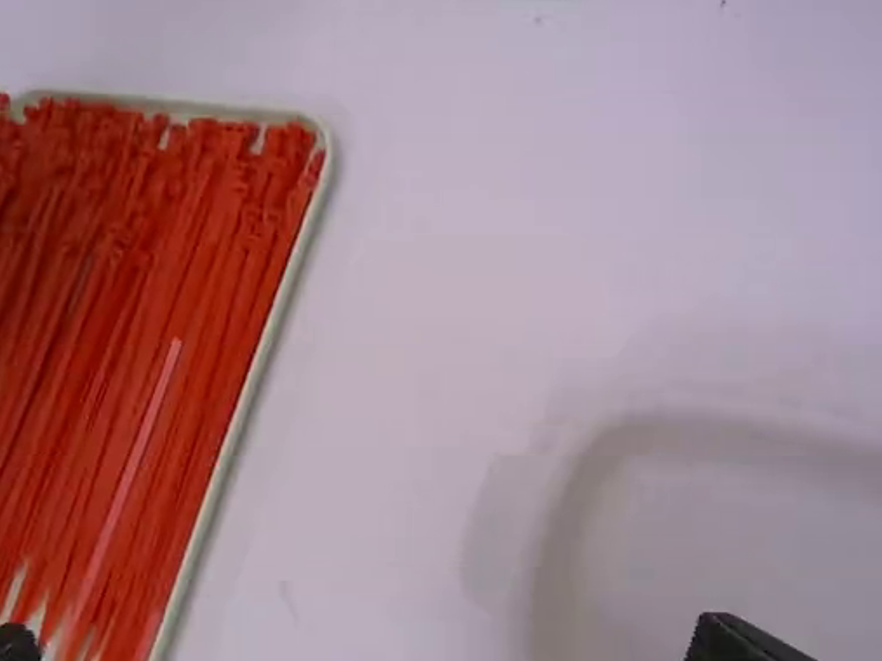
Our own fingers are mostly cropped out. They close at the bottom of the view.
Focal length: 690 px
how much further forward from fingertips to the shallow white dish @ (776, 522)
0.157 metres
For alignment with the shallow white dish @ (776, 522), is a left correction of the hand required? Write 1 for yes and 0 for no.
0
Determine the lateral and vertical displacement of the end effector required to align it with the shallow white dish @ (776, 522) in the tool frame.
right by 0.167 metres, down by 0.089 metres
